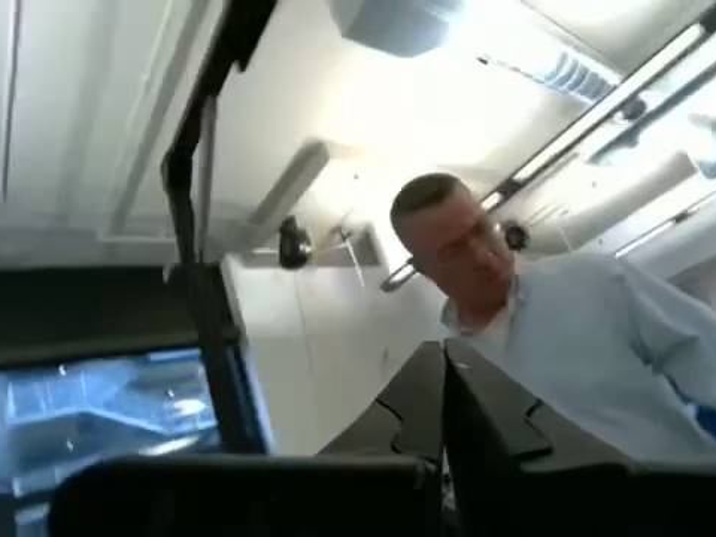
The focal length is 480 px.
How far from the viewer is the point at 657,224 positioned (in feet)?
10.111

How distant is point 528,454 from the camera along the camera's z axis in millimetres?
55

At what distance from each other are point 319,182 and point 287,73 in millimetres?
658

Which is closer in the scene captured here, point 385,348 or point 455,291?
point 455,291

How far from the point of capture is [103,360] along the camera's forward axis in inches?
89.47

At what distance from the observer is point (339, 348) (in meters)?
2.777

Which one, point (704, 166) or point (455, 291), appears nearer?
point (455, 291)

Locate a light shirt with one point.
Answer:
(583, 358)

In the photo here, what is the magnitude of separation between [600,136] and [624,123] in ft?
0.429

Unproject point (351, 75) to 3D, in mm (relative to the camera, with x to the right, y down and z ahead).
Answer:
(-24, -759, 1909)

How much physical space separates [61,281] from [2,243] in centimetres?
30.8

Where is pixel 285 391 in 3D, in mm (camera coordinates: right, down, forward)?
(-370, 638, 2528)

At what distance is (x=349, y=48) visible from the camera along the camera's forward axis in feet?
5.909

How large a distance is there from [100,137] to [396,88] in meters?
1.142

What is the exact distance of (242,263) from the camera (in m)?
2.732

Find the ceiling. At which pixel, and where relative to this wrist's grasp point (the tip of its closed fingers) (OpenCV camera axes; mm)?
[345,187], offset (-79, -437, 2392)

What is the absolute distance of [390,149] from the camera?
2344 mm

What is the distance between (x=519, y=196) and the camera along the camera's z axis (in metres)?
2.852
